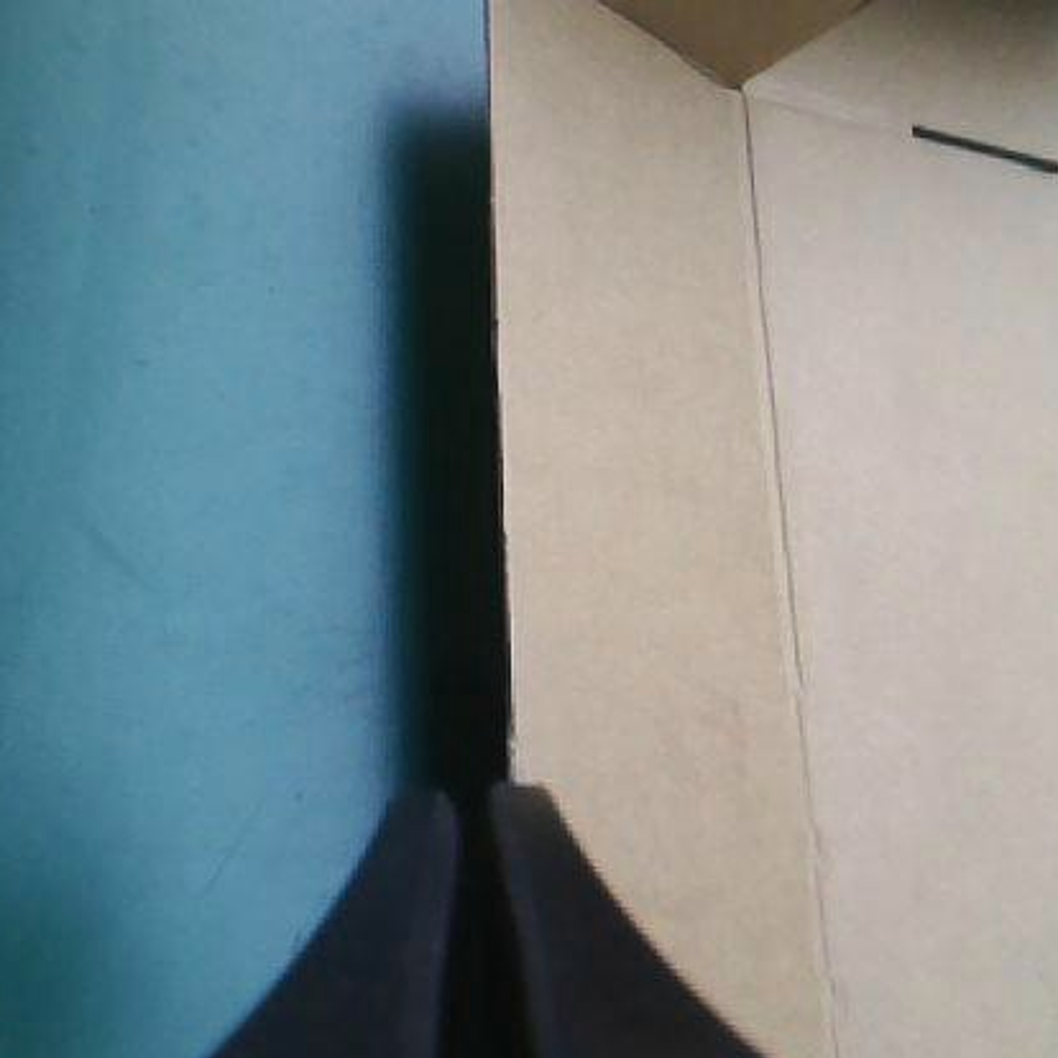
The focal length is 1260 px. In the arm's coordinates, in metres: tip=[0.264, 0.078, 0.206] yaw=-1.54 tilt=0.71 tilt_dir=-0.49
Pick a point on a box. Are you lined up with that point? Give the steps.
Box: pixel (931, 589)
Going straight down, the gripper lands at: (190, 874)
Offset right in the picture ≈ 0.196 m
Offset up in the picture ≈ 0.067 m
Picture right, in the arm's axes = (cos(yaw), sin(yaw)) = (cos(-1.54), sin(-1.54)) = (0.031, -1.000)
Picture up, in the arm's axes = (-sin(yaw), cos(yaw)) = (1.000, 0.031)
Move = offset right * picture right + offset up * picture up = 0.196 * (0.031, -1.000) + 0.067 * (1.000, 0.031) = (0.073, -0.194) m
Goal = tip + move = (0.264, 0.078) + (0.073, -0.194) = (0.337, -0.116) m
Length of the move = sqrt(0.073^2 + (-0.194)^2) = 0.207 m
Lined up (within 0.02 m)? 0.207 >= 0.02, so no
